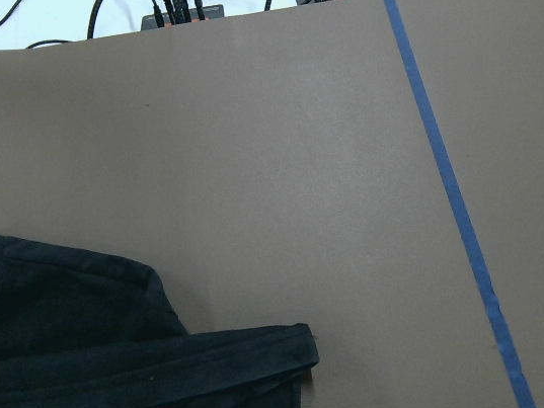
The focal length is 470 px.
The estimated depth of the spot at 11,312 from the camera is 12.3 inches.
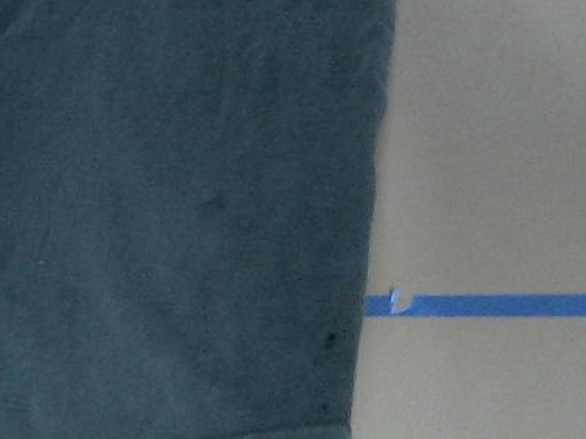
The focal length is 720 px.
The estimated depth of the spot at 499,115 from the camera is 13.0 inches.
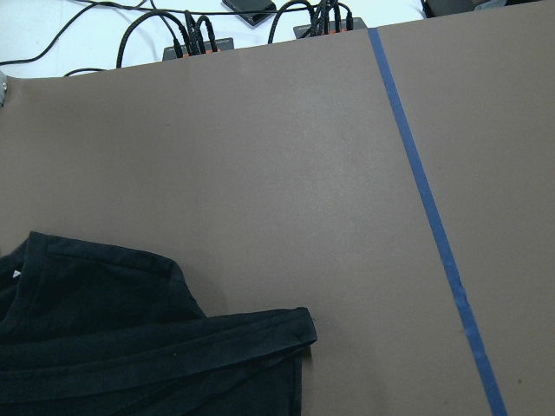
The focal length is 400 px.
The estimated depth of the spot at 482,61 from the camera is 15.5 inches.
